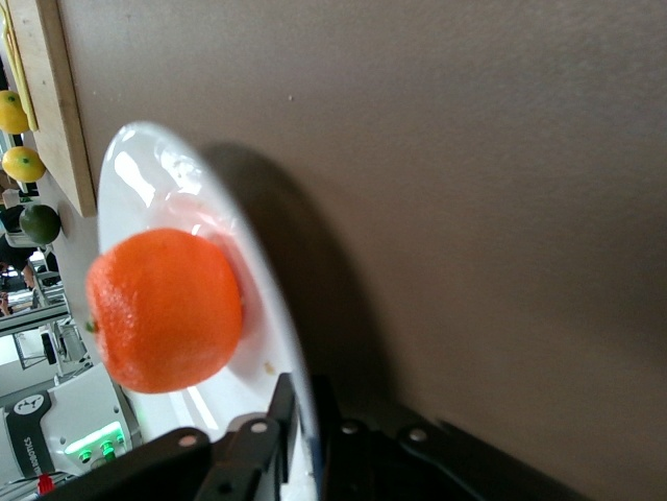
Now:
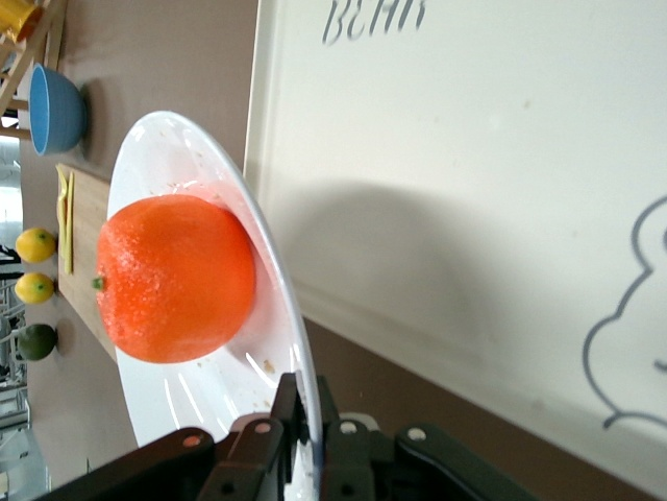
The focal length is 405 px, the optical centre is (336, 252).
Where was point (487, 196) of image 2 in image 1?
out of view
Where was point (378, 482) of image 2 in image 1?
on the gripper
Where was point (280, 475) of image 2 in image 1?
on the gripper
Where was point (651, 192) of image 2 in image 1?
out of view
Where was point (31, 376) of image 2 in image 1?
[59, 268]
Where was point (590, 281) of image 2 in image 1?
out of view
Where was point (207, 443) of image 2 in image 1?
on the gripper
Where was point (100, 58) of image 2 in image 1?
out of view
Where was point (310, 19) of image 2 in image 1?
out of view
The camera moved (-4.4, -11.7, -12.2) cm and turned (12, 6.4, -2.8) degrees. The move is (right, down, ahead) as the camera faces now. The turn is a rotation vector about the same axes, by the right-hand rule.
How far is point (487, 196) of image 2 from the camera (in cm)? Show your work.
Same point in image 1: out of view, so can't triangulate
Estimated depth ≈ 19.6 cm
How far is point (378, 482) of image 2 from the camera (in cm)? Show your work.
Same point in image 1: it moves with the camera, so can't triangulate
Estimated depth ≈ 10.6 cm
